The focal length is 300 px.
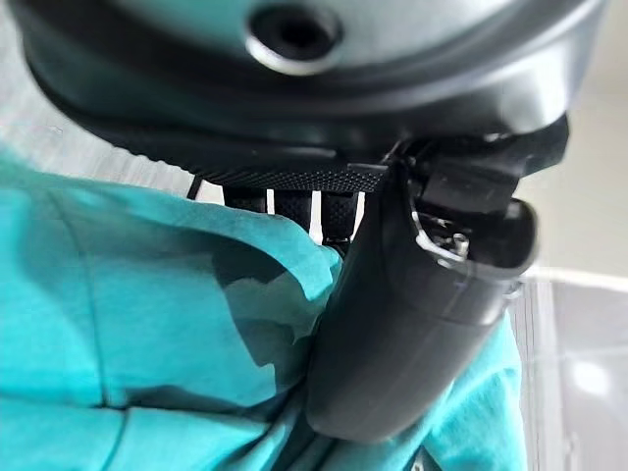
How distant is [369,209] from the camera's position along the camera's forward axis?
0.248ft

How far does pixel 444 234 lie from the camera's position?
6.9 centimetres

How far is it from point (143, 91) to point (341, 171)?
43mm

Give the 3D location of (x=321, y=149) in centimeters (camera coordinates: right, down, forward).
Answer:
(-0.1, -2.1, 6.4)

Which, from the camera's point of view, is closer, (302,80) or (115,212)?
(302,80)

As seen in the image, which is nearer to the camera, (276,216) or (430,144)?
(430,144)

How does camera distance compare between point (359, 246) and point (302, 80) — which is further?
point (359, 246)

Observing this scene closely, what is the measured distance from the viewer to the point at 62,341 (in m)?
0.077

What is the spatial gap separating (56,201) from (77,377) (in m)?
0.054

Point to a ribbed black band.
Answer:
(295, 178)

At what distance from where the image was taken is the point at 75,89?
0.051 m

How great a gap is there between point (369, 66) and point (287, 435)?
0.302 ft

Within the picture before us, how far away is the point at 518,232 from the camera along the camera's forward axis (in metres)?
0.068

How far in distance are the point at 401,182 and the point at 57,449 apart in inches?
3.92

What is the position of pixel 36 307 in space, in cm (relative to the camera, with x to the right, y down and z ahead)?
(-7.6, 1.6, 7.7)

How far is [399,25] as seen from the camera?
0.041 metres

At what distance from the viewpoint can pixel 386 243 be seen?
0.066m

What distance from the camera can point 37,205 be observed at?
89mm
